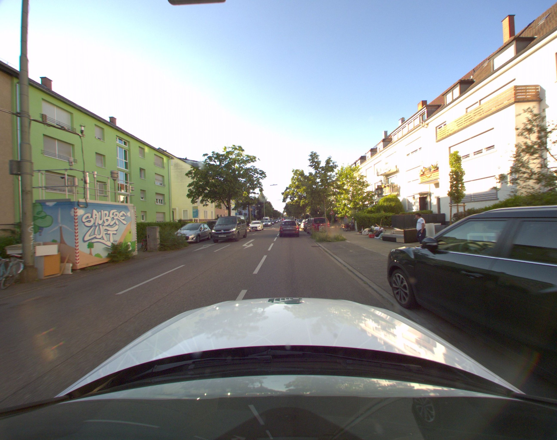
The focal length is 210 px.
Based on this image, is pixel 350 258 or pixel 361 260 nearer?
pixel 361 260

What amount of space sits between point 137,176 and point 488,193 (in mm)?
33987

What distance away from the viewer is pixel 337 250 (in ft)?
32.5

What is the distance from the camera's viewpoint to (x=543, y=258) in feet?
5.63

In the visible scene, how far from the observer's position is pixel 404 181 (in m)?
25.0

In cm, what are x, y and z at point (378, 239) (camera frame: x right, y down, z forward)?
(610, 128, 1323)

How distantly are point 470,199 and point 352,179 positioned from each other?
1491cm

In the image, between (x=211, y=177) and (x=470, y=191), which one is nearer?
(x=470, y=191)

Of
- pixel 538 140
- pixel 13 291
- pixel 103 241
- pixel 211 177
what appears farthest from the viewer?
pixel 211 177

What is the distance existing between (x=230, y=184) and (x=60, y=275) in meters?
17.0

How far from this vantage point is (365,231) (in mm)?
16365

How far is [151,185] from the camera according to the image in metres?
28.6

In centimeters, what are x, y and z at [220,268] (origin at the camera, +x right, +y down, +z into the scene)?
(-193, 155, 651)

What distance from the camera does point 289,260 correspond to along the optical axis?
25.4 ft

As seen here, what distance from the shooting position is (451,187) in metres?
12.4

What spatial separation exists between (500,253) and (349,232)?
18.9 metres

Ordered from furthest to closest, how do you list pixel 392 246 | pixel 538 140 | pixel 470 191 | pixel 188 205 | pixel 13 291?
pixel 188 205 > pixel 470 191 > pixel 538 140 > pixel 13 291 > pixel 392 246

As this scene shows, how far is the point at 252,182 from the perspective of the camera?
2427 cm

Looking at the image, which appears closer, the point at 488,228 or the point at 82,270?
the point at 488,228

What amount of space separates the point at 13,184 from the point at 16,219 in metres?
2.40

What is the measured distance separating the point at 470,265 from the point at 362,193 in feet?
93.1

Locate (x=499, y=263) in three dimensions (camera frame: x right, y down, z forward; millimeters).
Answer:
(2046, 415, 1963)

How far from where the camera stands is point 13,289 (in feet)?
17.5
